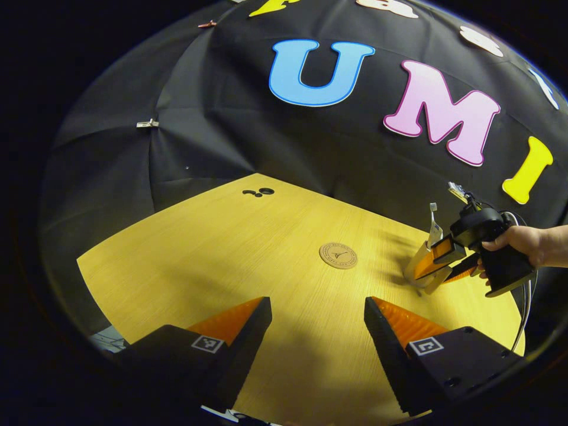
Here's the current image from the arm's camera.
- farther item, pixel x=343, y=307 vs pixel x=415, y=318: pixel x=343, y=307
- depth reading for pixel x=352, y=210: 61 centimetres
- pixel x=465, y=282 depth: 31 centimetres
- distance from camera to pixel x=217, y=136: 65 centimetres
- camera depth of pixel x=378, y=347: 8 centimetres
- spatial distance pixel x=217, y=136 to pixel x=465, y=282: 101 centimetres
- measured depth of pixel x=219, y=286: 29 centimetres
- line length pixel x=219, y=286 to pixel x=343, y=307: 21 centimetres
